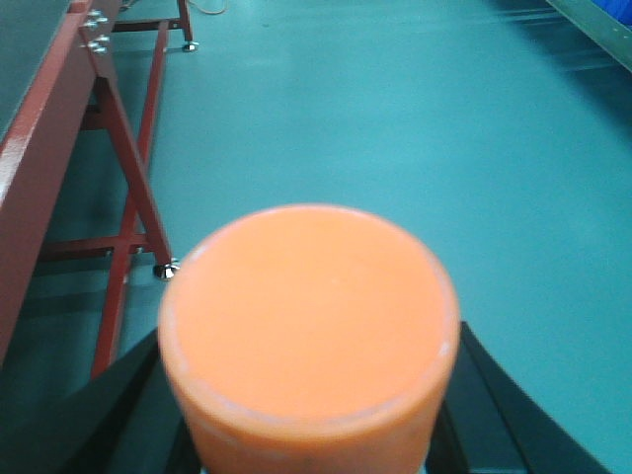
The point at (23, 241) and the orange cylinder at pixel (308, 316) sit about 58.1 centimetres from each other.
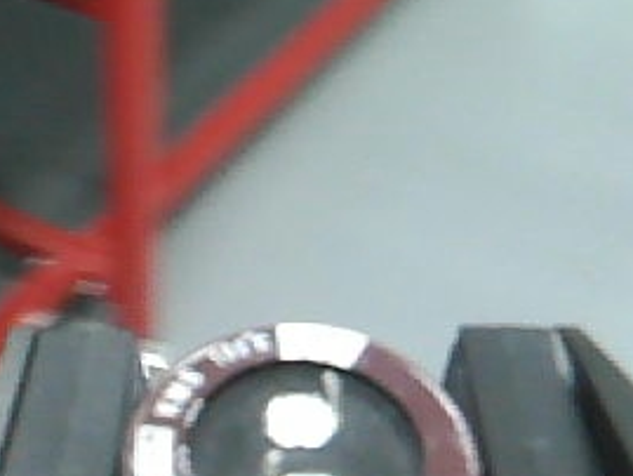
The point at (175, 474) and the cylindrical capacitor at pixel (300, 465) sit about 1.1 centimetres from each other.
